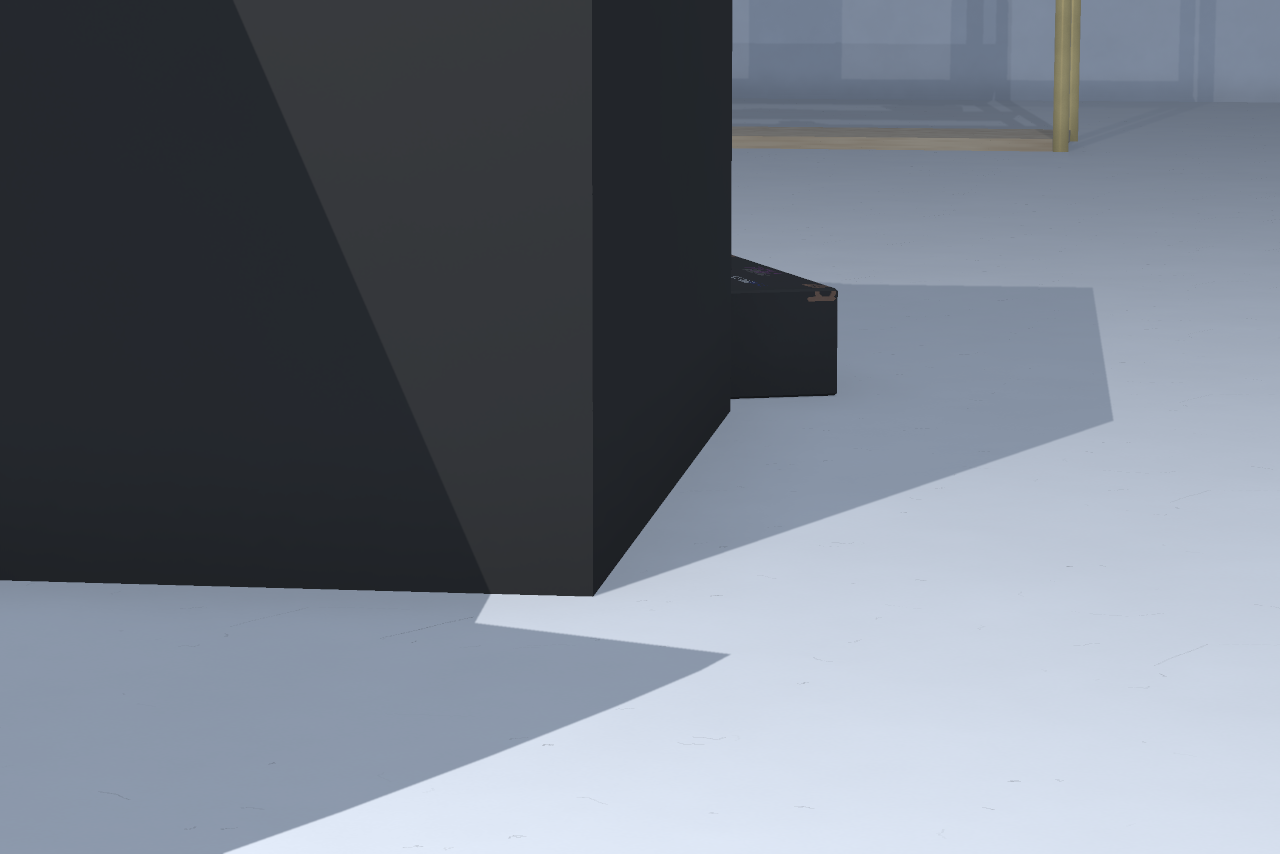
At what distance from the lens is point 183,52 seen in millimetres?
668

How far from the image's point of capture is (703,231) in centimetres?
87.9

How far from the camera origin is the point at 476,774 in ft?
1.712

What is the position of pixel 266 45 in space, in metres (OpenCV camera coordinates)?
(-0.084, -0.085, 0.665)

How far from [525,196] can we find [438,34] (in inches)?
1.60

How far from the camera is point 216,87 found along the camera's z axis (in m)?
0.668

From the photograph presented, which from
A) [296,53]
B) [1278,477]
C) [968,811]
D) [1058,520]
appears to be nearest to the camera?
[968,811]

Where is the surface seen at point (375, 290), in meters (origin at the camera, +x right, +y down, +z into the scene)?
(-0.060, -0.031, 0.670)

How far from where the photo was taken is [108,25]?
0.669 metres

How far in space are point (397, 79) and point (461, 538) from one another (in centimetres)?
10.5

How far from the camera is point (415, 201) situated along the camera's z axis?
666mm

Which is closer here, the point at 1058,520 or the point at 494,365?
the point at 494,365

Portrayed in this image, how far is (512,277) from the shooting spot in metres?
0.665

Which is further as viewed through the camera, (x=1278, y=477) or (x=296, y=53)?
(x=1278, y=477)

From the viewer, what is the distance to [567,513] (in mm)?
671

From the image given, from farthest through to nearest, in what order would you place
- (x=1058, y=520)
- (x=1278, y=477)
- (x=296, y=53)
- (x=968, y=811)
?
1. (x=1278, y=477)
2. (x=1058, y=520)
3. (x=296, y=53)
4. (x=968, y=811)

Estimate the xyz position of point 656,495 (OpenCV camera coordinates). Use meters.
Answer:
(0.004, 0.018, 0.783)

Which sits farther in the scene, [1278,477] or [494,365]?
[1278,477]

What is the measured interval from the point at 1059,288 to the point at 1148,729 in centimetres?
81.9

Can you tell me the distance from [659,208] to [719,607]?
0.496 ft

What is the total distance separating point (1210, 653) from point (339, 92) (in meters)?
0.227

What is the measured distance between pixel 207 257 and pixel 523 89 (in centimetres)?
8.2

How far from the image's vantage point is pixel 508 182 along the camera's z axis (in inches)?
26.07
